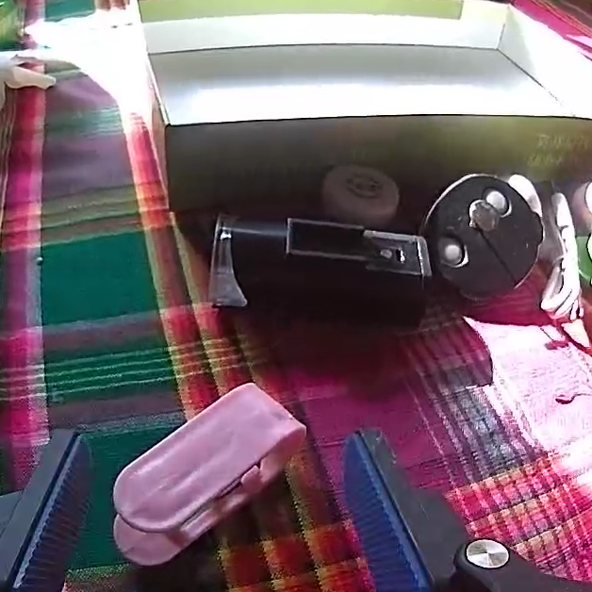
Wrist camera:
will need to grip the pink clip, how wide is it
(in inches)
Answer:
0.9 inches
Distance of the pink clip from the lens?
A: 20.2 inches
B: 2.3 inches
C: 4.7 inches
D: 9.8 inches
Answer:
C
